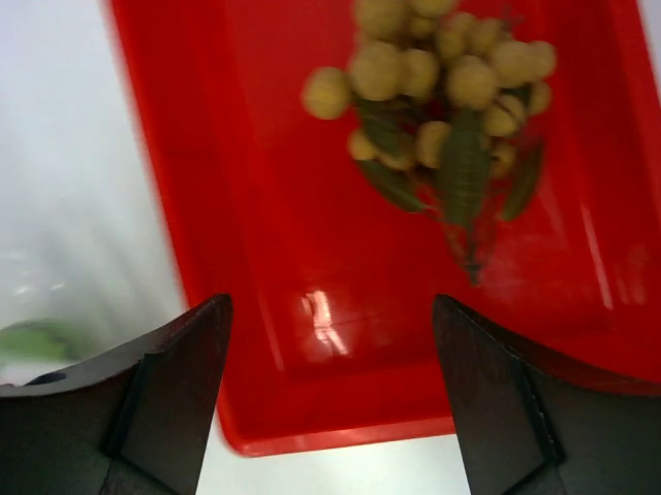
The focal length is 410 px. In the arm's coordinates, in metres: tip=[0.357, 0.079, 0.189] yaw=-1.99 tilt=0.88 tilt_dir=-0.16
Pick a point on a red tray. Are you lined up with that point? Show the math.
Red tray: at (332, 273)
Spot straight below the gripper: (398, 269)
Offset right in the image ≈ -0.052 m
Offset up in the image ≈ -0.004 m
Image right, in the arm's axes = (cos(yaw), sin(yaw)) = (cos(-1.99), sin(-1.99)) = (-0.407, -0.913)
Image up, in the arm's axes = (-sin(yaw), cos(yaw)) = (0.913, -0.407)
Move = offset right * image right + offset up * image up = -0.052 * (-0.407, -0.913) + (-0.004) * (0.913, -0.407) = (0.018, 0.049) m
Goal = tip + move = (0.357, 0.079) + (0.018, 0.049) = (0.375, 0.128) m
Length of the move = sqrt(0.018^2 + 0.049^2) = 0.052 m
Lined up (within 0.02 m)? 0.052 >= 0.02, so no
